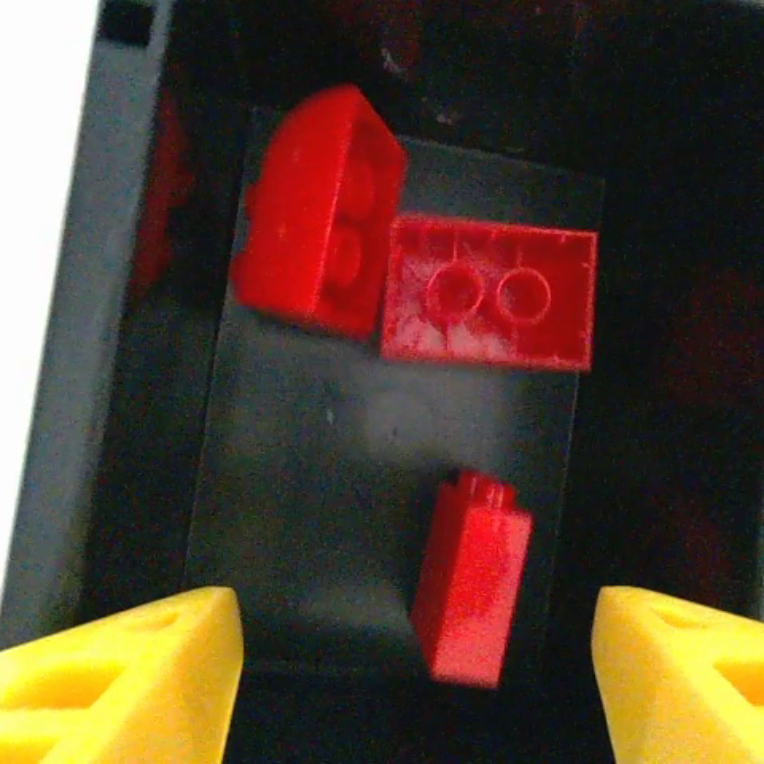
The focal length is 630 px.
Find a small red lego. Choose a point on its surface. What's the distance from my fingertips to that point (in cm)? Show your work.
Where the fingertips would meet: pixel (418, 620), depth ≈ 9.3 cm
Small red lego: pixel (470, 576), depth ≈ 13.8 cm
Forward = object depth − fingertip depth = 13.8 − 9.3 = 4.5 cm
Right of the fingertips ≈ 1.2 cm
Down from the fingertips ≈ 0.7 cm
Distance = √(forward² + right² + down²) = √(4.5² + 1.2² + 0.7²) = 4.7 cm
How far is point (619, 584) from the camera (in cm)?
14.1
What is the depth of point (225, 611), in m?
0.086
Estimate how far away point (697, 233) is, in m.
0.131
